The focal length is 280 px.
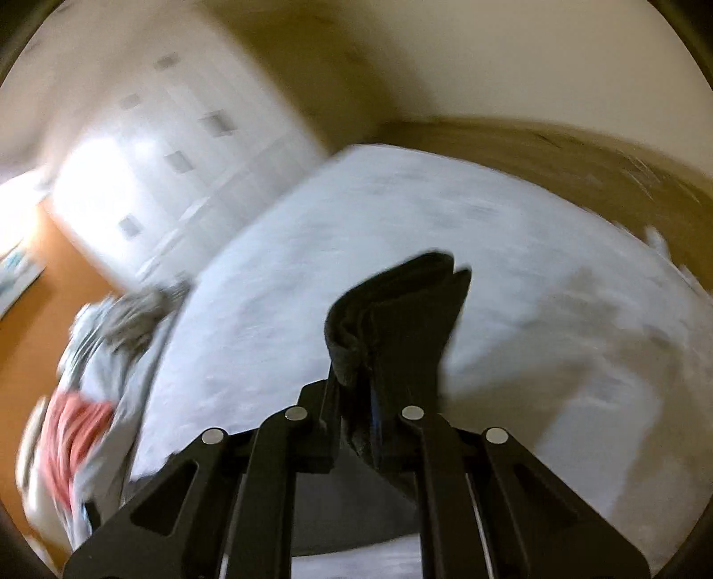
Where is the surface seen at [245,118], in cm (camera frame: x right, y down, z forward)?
(-81.4, -126.5, 163.0)

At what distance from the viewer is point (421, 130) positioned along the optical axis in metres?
2.593

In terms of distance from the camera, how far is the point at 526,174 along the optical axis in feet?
3.639

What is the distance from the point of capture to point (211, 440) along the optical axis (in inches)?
2.52

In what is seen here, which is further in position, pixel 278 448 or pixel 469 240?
pixel 469 240

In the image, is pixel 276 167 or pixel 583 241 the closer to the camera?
pixel 583 241

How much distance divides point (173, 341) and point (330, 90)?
381.3 centimetres

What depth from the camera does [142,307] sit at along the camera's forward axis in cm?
112.8

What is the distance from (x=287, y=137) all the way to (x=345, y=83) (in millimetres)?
2312

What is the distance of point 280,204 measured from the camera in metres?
1.406

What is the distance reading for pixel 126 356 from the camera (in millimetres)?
1001

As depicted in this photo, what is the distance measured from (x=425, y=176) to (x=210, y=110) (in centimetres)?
189.4

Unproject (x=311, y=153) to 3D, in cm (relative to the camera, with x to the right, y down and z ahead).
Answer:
(-33.0, -103.5, 189.4)

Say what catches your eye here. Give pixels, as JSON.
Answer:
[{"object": "pants", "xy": [401, 312]}]

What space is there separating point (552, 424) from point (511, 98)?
197.4 centimetres

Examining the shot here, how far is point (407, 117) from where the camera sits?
2.930 metres

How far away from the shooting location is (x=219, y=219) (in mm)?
2005

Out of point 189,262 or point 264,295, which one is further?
point 189,262
